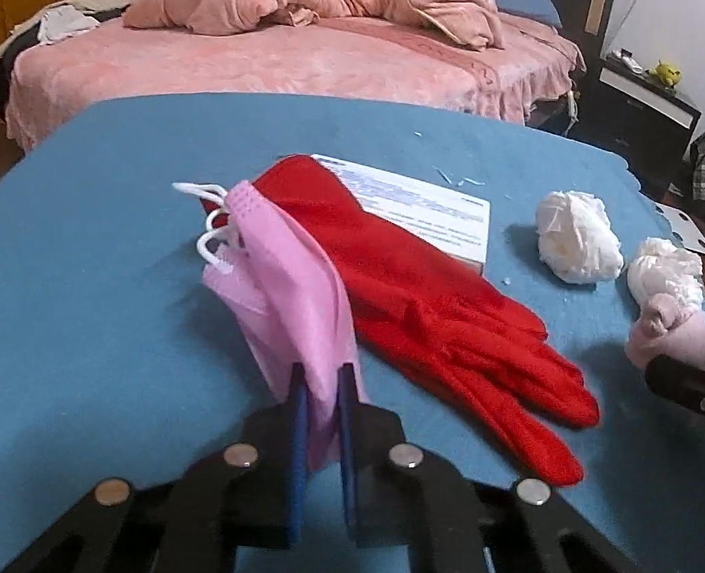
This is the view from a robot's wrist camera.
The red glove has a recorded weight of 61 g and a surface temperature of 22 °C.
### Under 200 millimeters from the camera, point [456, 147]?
No.

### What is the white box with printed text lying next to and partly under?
It is partly under the red glove.

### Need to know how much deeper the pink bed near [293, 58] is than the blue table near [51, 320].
472 millimeters.

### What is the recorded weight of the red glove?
The recorded weight of the red glove is 61 g.

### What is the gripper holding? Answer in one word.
Mask

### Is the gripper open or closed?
The gripper is closed, with its jaws pinched together.

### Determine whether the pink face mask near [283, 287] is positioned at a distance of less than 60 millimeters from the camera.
No.

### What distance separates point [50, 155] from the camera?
279 millimeters.

